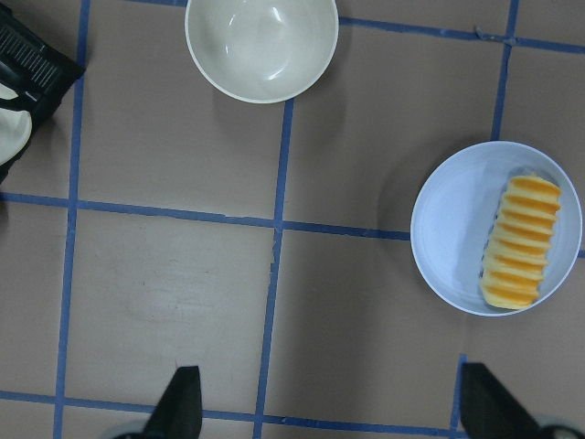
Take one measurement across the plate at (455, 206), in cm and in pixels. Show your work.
True size ≈ 19.9 cm
Edges: (496, 142), (496, 315)
Size in the image = 315 − 142 = 173 px
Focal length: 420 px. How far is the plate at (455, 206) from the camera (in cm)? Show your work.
Depth = focal length × true size / size in the image = 420 × 19.9 / 173 = 48.3 cm
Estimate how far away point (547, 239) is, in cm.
47.1
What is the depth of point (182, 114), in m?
0.49
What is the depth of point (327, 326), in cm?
51.0
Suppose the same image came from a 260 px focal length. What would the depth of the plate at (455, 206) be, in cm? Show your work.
Depth = focal length × true size / size in the image = 260 × 19.9 / 173 = 29.9 cm
